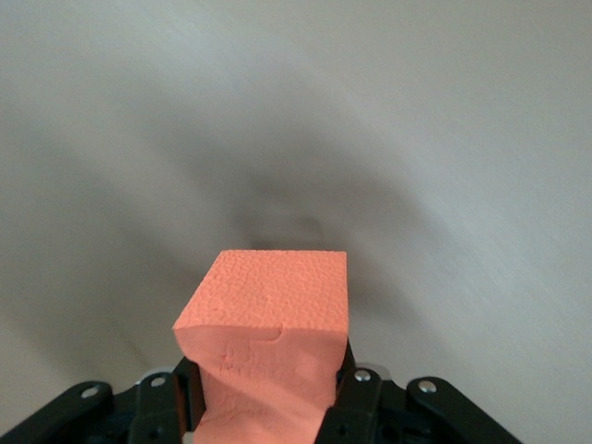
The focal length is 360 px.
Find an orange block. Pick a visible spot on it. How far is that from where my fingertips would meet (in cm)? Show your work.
Where the fingertips would meet: pixel (274, 353), depth ≈ 16.4 cm
Orange block: pixel (262, 326), depth ≈ 11.7 cm
Forward = object depth - fingertip depth = 11.7 - 16.4 = -4.7 cm
Right of the fingertips ≈ -0.1 cm
Down from the fingertips ≈ -2.6 cm
Total distance = √(forward² + right² + down²) = √((-4.7)² + (-0.1)² + (-2.6)²) = 5.4 cm
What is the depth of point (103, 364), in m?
0.26
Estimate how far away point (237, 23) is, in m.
0.22
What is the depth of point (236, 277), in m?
0.15
